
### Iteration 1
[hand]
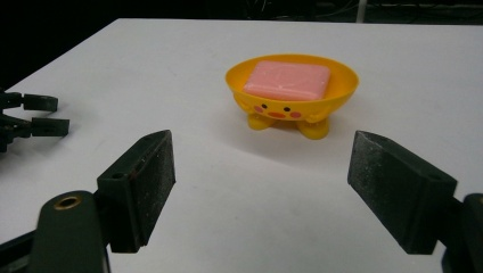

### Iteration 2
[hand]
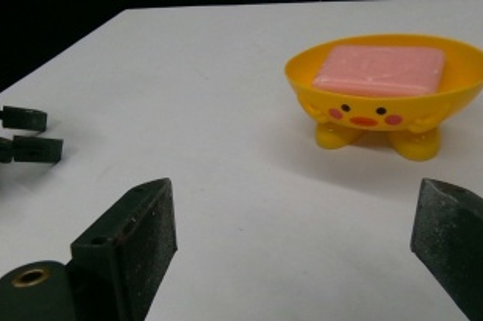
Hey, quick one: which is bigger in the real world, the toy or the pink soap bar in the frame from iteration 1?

The toy

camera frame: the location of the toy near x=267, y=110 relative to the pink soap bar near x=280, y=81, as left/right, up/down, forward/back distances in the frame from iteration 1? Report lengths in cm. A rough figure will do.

Left: 1 cm; down: 3 cm; back: 0 cm

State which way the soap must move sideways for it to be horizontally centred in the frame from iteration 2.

Left

